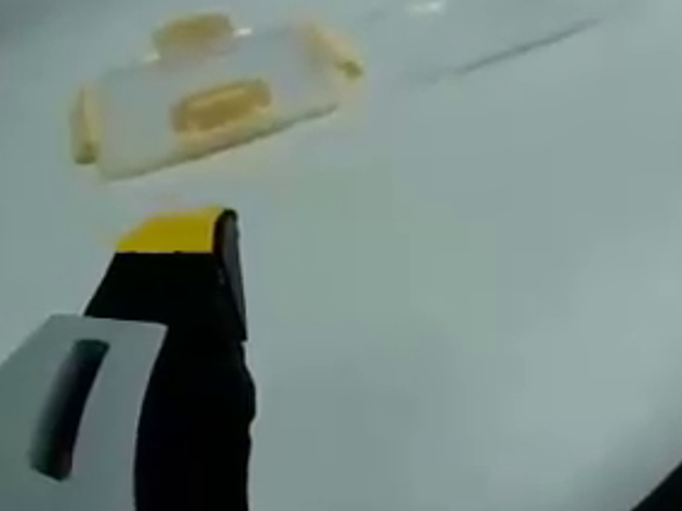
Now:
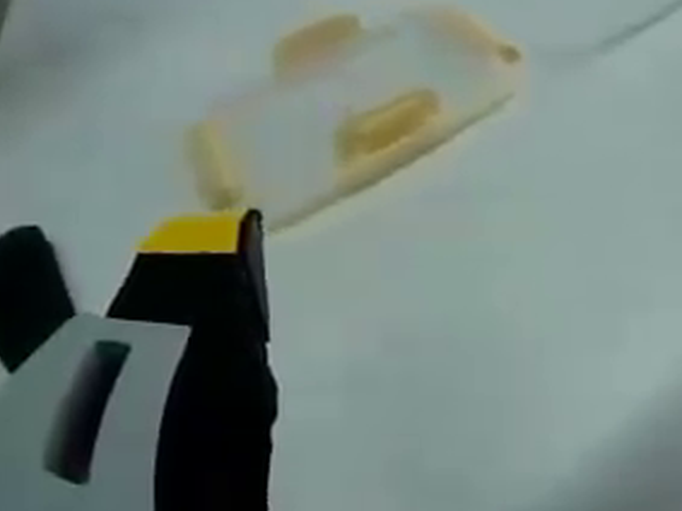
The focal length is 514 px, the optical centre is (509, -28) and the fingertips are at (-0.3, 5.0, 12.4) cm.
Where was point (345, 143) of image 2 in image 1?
[179, 118]
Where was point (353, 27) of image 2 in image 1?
[223, 27]
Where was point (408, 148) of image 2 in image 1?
[240, 131]
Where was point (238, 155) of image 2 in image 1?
[103, 116]
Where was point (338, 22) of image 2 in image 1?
[208, 21]
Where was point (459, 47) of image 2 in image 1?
[311, 56]
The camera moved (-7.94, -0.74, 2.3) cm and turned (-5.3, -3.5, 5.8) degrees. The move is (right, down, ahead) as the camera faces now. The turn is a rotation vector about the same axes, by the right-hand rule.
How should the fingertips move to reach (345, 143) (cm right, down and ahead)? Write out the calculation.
Match in image 1: (179, 118)
Lens distortion: too large to triangulate
Estimated depth ≈ 22.4 cm
Right of the camera ≈ -7.7 cm
Down from the camera ≈ 8.1 cm
Offset = (right, down, depth) - fingertips = (-7.7, 8.1, 22.4) - (-0.3, 5.0, 12.4) = (-7.4, 3.1, 10.0) cm
Between the fingers? no
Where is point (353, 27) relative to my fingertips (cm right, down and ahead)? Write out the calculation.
Match in image 1: (223, 27)
Lens distortion: too large to triangulate
Estimated depth ≈ 31.5 cm
Right of the camera ≈ -10.0 cm
Down from the camera ≈ 3.5 cm
Offset = (right, down, depth) - fingertips = (-10.0, 3.5, 31.5) - (-0.3, 5.0, 12.4) = (-9.7, -1.5, 19.1) cm
Between the fingers? no
